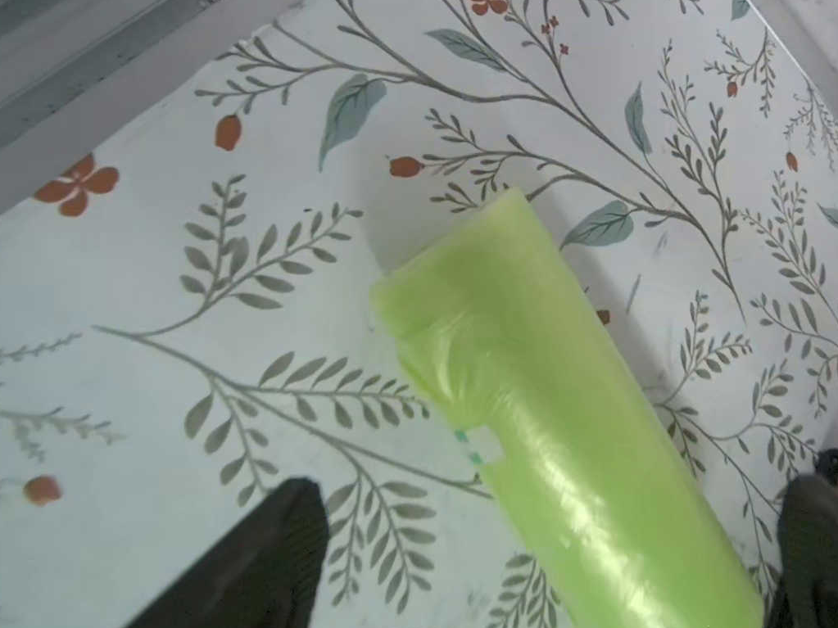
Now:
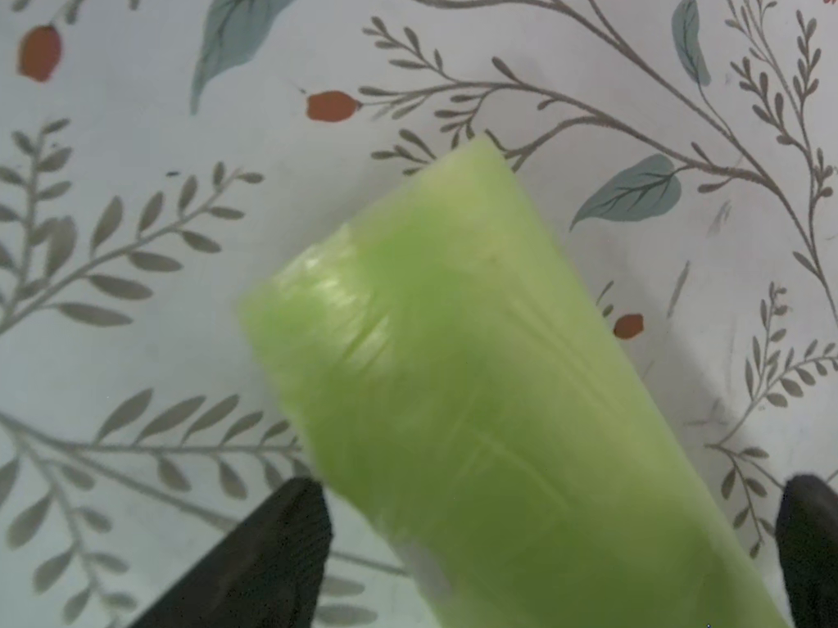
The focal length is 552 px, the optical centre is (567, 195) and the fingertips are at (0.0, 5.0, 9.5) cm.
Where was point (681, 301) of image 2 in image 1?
[635, 302]
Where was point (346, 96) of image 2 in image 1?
[414, 160]
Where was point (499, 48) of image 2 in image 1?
[511, 128]
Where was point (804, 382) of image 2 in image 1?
[722, 362]
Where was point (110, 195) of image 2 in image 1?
[269, 223]
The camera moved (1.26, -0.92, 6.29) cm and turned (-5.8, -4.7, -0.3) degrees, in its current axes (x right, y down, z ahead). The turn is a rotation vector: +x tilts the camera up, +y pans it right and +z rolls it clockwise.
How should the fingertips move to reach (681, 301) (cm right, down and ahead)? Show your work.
In image 1: (635, 302)
Lens distortion: small
Corrected for the turn = (635, 302) rotated by (5.8, 4.7, 0.3) degrees = (680, 246)
Parallax in y = 246 - 301 = -55 px
Pixels from centre = 246 - 195 = 51 px
Depth = (focal length · move down - pixels from centre · move ahead) / parallax = (552 · (-0.92) - 51 · 6.29) / (-55) = (-507.84 - 320.79) / (-55) = -828.63 / (-55) = 15.1 cm
Right of the camera ≈ 3.1 cm
Down from the camera ≈ 2.7 cm
From the fingertips = (right, down, depth) - fingertips = (3.1, 2.7, 15.1) - (0.0, 5.0, 9.5) = (3.1, -2.3, 5.6) cm
Would the fingertips close on that exact spot? no
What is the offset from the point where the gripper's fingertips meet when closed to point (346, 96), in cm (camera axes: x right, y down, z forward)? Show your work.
In image 1: (414, 160)
Lens distortion: small
Corrected for the turn = (414, 160) rotated by (5.8, 4.7, 0.3) degrees = (461, 104)
Parallax in x = 461 - 346 = 115 px
Pixels from centre = 461 - 567 = -106 px
Depth = (focal length · move right - pixels from centre · move ahead) / parallax = (552 · 1.26 - (-106) · 6.29) / 115 = (695.52 - (-666.74)) / 115 = 1362.26 / 115 = 11.8 cm
Right of the camera = (x - centre x) · depth / focal length = (346 - 567) · 11.8 / 552 = -4.7 cm
Down from the camera = (y - centre y) · depth / focal length = (96 - 195) · 11.8 / 552 = -2.1 cm
From the fingertips = (right, down, depth) - fingertips = (-4.7, -2.1, 11.8) - (0.0, 5.0, 9.5) = (-4.7, -7.1, 2.3) cm
Would the fingertips close on that exact spot? no
